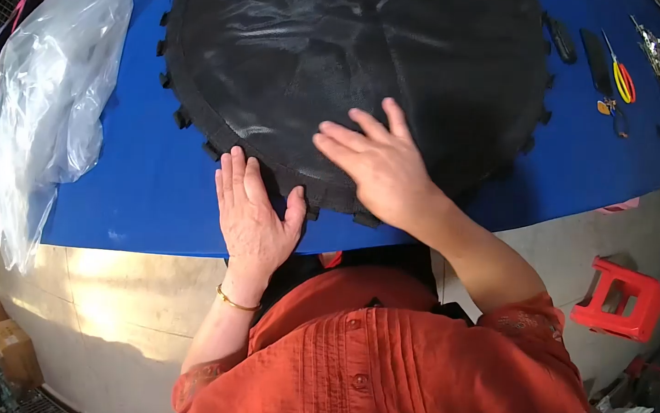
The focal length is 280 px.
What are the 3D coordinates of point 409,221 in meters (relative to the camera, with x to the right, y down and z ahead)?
(0.089, 0.018, 0.310)

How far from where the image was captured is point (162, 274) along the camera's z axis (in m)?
1.158

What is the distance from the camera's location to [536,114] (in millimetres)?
370

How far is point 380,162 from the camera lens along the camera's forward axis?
31.4cm

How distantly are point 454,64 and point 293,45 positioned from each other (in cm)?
25.6

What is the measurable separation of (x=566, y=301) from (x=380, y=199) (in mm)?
1878

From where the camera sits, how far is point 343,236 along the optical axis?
0.380 meters

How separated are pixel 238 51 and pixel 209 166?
0.183 metres

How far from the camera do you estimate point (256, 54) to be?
374mm

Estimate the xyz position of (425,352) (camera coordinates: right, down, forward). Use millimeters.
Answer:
(84, 131, 219)

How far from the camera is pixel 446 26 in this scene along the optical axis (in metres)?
0.381

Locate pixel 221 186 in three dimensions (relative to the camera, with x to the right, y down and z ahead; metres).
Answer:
(-0.147, -0.026, 0.363)

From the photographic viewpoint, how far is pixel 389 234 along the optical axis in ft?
1.240

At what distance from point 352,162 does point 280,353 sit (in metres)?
0.222

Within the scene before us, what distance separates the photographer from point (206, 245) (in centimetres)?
38.9

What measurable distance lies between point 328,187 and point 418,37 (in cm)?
28.5

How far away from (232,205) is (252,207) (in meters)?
0.032

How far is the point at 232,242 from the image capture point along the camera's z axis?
34.6cm
